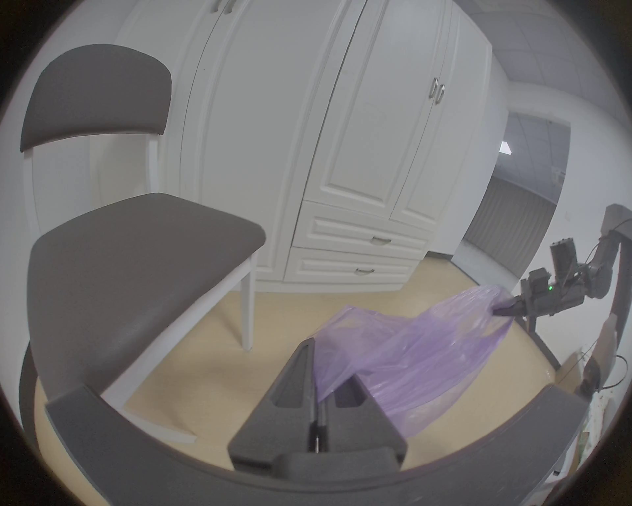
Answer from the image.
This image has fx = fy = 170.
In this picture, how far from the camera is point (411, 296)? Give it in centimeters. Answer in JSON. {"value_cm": 104.8}
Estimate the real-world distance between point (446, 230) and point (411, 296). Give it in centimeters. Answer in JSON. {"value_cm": 128.4}
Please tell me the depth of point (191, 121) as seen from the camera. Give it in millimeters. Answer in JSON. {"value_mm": 330}
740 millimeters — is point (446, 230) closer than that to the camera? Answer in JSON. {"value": false}
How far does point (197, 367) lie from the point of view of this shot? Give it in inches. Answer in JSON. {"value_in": 15.5}
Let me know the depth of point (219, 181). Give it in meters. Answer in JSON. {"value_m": 0.452}
